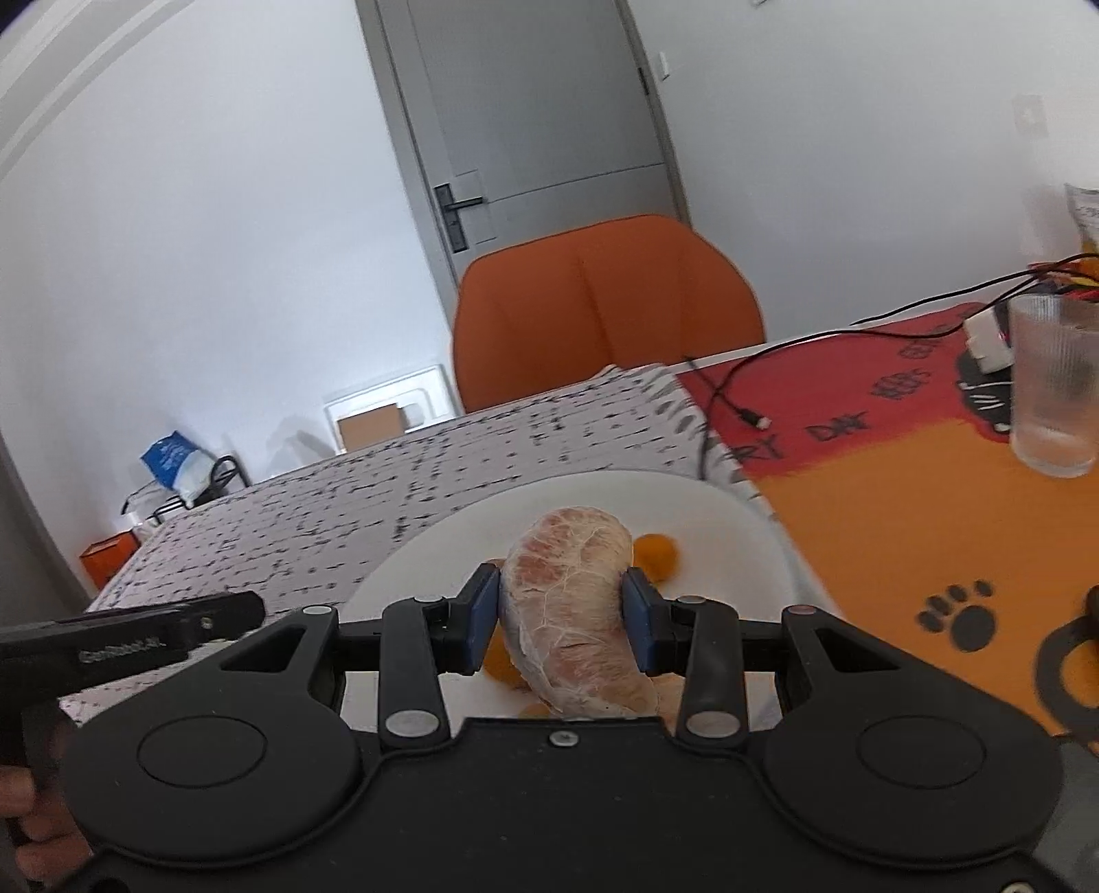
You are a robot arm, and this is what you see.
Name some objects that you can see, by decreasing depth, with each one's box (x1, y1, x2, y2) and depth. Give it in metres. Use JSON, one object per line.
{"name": "brown cardboard box", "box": [338, 405, 405, 453], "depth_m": 1.720}
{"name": "blue plastic bag", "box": [141, 431, 215, 508], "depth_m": 1.555}
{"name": "gray door", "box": [378, 0, 677, 280], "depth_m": 1.403}
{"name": "orange chair", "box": [453, 216, 765, 411], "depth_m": 0.756}
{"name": "white power adapter", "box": [964, 304, 1015, 374], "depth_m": 0.324}
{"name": "small orange fruit", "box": [633, 534, 680, 585], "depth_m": 0.226}
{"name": "white round plate", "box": [340, 471, 797, 732], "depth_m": 0.210}

